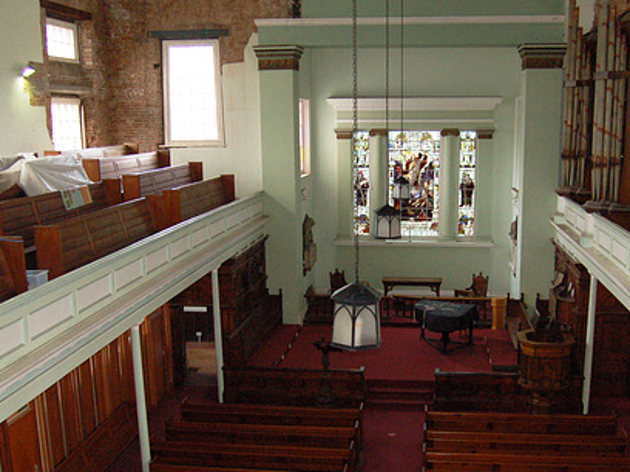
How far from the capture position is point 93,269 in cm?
833

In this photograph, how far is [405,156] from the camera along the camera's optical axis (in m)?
18.7

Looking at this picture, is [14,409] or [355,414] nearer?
[14,409]

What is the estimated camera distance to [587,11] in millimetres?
14152

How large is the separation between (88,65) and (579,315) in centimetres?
1210

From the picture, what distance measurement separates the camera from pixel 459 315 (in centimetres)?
1444

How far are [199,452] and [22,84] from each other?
8.37m

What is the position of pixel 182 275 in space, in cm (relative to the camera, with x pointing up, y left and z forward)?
(-62, 203, 1094)

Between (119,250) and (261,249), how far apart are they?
7.23 metres

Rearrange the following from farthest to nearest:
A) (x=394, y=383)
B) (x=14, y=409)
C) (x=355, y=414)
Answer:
(x=394, y=383) > (x=355, y=414) > (x=14, y=409)

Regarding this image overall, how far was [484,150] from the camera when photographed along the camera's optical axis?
707 inches

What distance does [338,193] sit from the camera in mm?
18774

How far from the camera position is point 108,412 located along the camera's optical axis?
12.0 metres

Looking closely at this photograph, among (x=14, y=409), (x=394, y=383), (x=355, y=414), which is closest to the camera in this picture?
(x=14, y=409)

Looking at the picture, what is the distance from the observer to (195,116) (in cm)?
1722

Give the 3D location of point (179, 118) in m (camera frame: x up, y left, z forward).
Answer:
(2.87, 3.26, 17.32)

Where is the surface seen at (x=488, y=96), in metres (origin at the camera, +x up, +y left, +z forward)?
(3.55, -4.42, 17.41)

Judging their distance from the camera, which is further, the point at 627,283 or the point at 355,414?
the point at 355,414

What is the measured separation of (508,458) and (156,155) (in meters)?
10.9

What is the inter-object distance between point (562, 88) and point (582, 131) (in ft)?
5.44

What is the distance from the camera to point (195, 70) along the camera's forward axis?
670 inches

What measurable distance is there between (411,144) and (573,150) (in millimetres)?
5664
